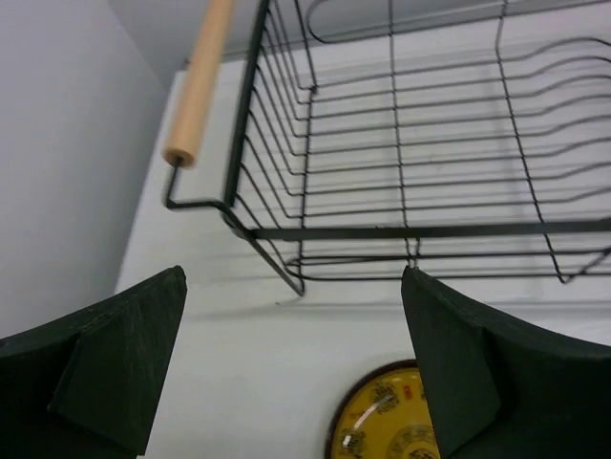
(1) Could you tell me how far to the left or right the tan plate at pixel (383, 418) is from the fingers? No need to be exact. Use a full sentence.
Solution: The lateral shift required before the jaws line up with the tan plate is 7 cm right.
